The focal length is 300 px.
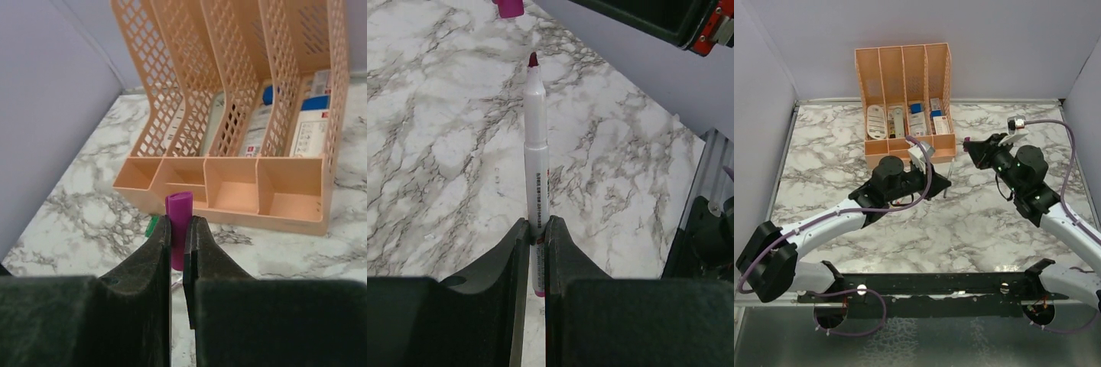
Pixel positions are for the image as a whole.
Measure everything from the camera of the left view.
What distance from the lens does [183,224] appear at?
0.14m

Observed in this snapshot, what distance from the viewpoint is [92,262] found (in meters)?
0.56

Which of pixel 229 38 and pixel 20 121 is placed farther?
pixel 20 121

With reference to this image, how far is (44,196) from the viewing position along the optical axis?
0.78 metres

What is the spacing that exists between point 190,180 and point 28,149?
44.8 cm

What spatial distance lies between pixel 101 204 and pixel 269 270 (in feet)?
1.25

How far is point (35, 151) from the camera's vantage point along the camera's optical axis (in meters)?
0.75

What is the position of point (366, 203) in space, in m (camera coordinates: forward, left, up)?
(0.380, -0.238, -0.026)

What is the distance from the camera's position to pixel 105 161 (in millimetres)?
721

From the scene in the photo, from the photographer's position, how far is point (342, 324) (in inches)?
1.20

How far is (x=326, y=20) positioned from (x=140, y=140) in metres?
0.36

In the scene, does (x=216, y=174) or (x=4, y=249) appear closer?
(x=216, y=174)

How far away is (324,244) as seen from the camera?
37.7cm

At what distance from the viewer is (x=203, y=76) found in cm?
57.1

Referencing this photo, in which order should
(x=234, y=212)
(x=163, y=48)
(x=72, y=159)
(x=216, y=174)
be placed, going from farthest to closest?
(x=72, y=159)
(x=163, y=48)
(x=216, y=174)
(x=234, y=212)

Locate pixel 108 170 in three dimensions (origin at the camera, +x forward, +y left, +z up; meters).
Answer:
(0.695, 0.171, 0.029)

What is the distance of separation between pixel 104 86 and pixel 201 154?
0.49 meters

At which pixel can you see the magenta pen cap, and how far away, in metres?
[178,208], 0.138 metres
